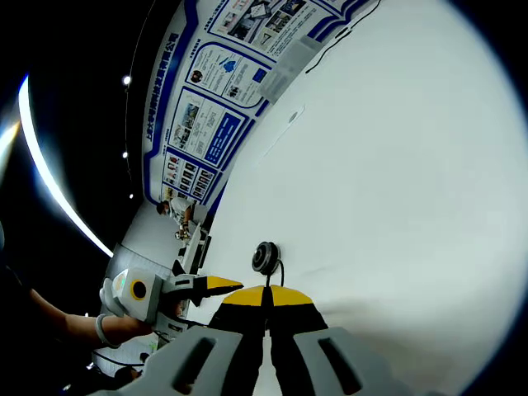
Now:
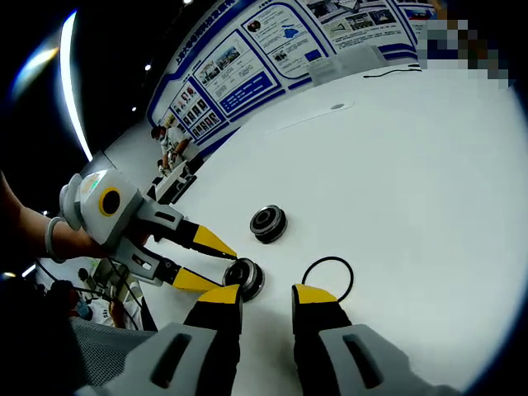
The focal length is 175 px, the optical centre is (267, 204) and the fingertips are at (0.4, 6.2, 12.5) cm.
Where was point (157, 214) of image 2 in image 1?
[176, 283]
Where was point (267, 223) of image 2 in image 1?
[262, 259]
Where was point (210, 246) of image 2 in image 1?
[220, 286]
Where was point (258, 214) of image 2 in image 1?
[255, 254]
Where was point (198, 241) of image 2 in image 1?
[210, 286]
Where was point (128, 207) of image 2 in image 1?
[153, 289]
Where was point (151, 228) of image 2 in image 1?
[177, 295]
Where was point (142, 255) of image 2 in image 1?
[175, 323]
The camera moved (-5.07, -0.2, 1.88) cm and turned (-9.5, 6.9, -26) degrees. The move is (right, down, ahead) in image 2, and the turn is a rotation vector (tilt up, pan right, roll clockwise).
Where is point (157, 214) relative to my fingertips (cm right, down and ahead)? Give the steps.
In image 1: (176, 283)
Lens distortion: too large to triangulate
Depth by eye ≈ 16.3 cm
Right of the camera ≈ -12.0 cm
Down from the camera ≈ 1.1 cm
Offset = (right, down, depth) − fingertips = (-12.0, 1.1, 16.3) − (0.4, 6.2, 12.5) = (-12.4, -5.1, 3.8) cm
Between the fingers? no
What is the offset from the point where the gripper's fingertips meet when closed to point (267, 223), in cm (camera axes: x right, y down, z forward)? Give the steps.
In image 1: (262, 259)
Lens distortion: small
Corrected for the turn = (262, 259) rotated by (9.5, -6.9, 26) degrees = (225, 218)
Disparity in x = 225 − 267 = -42 px
Pixels from centre = 225 − 267 = -42 px
Depth = (focal length × move right − pixels from centre × move ahead) / disparity = (175 × (-5.07) − (-42) × 1.88) / (-42) = (-887.25 − (-78.96)) / (-42) = -808.29 / (-42) = 19.2 cm
Right of the camera = (x − centre x) × depth / focal length = (267 − 267) × 19.2 / 175 = 0.0 cm
Down from the camera = (y − centre y) × depth / focal length = (223 − 204) × 19.2 / 175 = 2.1 cm
Offset = (right, down, depth) − fingertips = (0.0, 2.1, 19.2) − (0.4, 6.2, 12.5) = (-0.4, -4.1, 6.7) cm
Between the fingers? no
